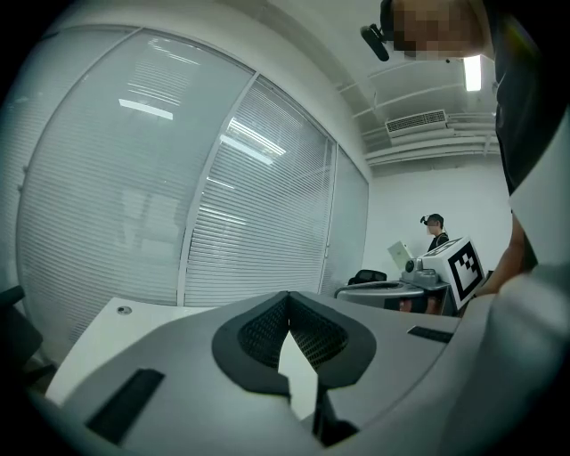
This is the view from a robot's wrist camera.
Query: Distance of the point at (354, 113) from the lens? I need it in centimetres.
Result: 170
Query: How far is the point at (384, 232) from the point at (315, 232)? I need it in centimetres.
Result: 135
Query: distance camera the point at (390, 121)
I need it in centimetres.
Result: 124
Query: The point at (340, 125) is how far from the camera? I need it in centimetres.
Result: 138
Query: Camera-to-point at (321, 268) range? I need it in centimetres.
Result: 115
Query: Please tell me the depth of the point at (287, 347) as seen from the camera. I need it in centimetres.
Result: 40
